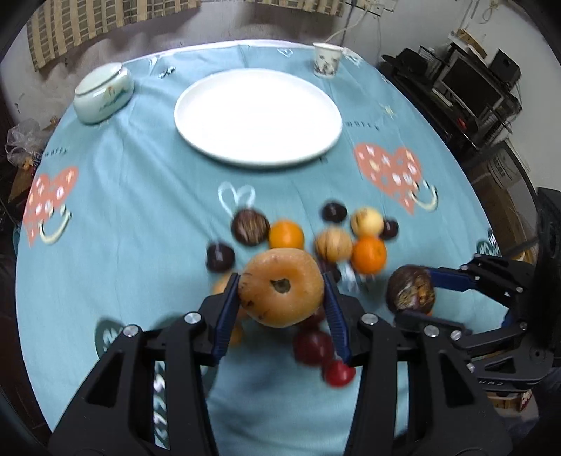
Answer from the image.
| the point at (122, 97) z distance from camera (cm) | 27 |
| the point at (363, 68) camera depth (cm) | 49 |
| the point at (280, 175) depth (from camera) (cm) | 27 |
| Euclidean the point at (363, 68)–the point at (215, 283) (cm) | 67 |
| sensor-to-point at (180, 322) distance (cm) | 7 |
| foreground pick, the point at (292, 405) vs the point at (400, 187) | point at (292, 405) |
